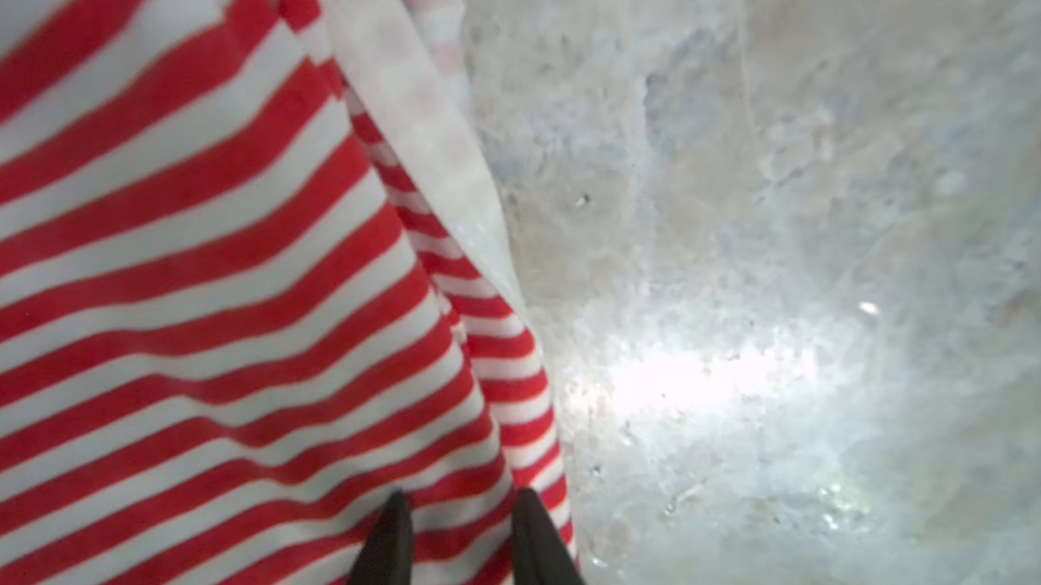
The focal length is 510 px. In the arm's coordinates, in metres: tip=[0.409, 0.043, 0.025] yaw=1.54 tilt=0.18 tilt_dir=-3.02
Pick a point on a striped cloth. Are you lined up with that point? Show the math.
Striped cloth: at (128, 322)
Spot straight below the gripper: (462, 508)
Error right in the picture ≈ -0.059 m
Error up in the picture ≈ 0.034 m
Picture right, in the arm's axes = (cos(yaw), sin(yaw)) = (cos(1.54), sin(1.54)) = (0.031, 1.000)
Picture up, in the arm's axes = (-sin(yaw), cos(yaw)) = (-1.000, 0.031)
Move = error right × picture right + error up × picture up = -0.059 × (0.031, 1.000) + 0.034 × (-1.000, 0.031) = (-0.036, -0.058) m
Goal = tip + move = (0.409, 0.043) + (-0.036, -0.058) = (0.373, -0.015) m
Length of the move = √((-0.036)² + (-0.058)²) = 0.068 m
Lined up (within 0.02 m)? 0.068 ≥ 0.02, so no
